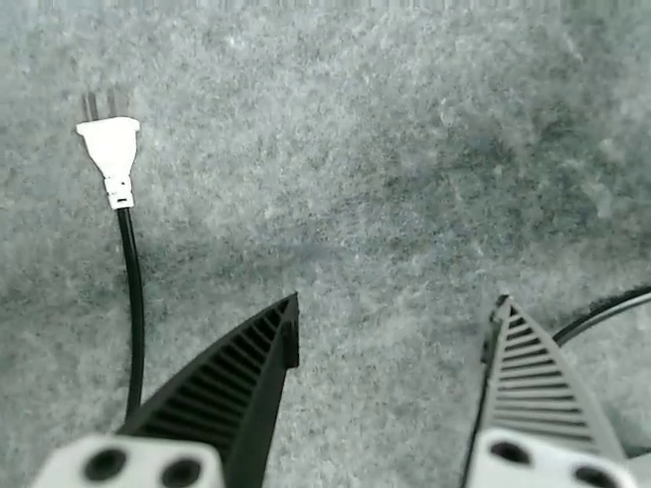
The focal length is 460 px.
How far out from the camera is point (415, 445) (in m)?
0.19

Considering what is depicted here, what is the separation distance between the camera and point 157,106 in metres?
0.21

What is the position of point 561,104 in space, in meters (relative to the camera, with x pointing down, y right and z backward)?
(-0.057, 0.096, -0.188)

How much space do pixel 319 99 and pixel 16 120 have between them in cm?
14.2

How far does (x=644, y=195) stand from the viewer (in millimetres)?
183

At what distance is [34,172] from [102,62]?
0.195ft

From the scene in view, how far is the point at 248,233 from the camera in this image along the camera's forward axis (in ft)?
0.66

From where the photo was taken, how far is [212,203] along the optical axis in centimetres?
20.3

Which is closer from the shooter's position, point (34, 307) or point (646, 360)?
point (646, 360)

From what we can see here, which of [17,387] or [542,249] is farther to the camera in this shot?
[17,387]

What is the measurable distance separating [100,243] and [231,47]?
0.11 metres

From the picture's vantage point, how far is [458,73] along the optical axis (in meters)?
0.19

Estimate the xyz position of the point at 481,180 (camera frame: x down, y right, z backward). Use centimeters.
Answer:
(-2.6, 6.5, -19.0)

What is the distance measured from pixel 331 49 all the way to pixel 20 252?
16.8 centimetres

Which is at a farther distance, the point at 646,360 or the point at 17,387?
the point at 17,387

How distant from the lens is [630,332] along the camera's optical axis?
18.4 centimetres

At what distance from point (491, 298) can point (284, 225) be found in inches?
3.62

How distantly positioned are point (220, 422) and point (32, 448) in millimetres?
180

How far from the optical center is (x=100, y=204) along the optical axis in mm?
209

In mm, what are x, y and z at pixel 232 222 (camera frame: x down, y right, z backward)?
(-10, -41, -202)

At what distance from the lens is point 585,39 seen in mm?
188
